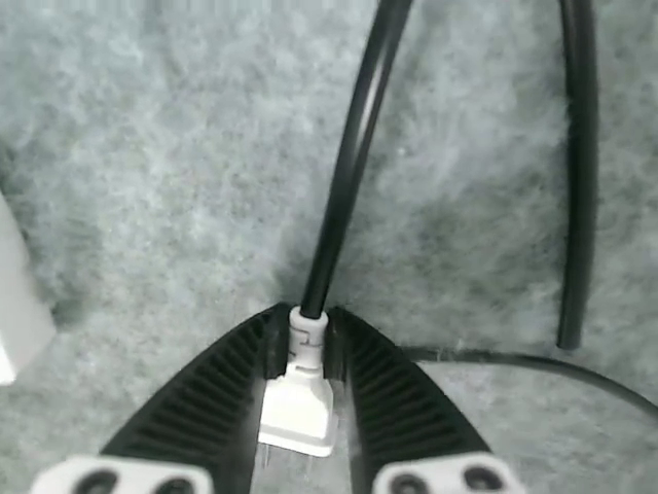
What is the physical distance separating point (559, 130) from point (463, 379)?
0.07 metres

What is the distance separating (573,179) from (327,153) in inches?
2.12

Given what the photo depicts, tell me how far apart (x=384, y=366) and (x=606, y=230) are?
0.197 feet

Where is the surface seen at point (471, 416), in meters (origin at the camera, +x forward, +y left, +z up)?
(0.136, -0.038, -0.049)

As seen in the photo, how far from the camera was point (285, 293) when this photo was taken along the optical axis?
11.6 centimetres

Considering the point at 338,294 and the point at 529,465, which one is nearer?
the point at 338,294

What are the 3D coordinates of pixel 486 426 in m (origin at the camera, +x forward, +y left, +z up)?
(0.138, -0.043, -0.053)

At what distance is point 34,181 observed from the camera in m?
0.10

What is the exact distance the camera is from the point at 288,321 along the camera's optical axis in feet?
0.38

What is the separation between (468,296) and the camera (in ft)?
0.38

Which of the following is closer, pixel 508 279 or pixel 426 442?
pixel 426 442

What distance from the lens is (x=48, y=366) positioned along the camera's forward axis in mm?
129

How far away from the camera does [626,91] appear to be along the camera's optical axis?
0.09 metres

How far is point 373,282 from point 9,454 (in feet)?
0.43

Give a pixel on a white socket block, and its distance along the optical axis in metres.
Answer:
(15, 305), 0.107 metres

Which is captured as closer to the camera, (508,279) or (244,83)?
(244,83)

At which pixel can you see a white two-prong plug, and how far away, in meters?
(298, 408), 0.122 meters

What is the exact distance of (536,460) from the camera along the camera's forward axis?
14.3cm

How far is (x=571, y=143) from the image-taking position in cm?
9.8
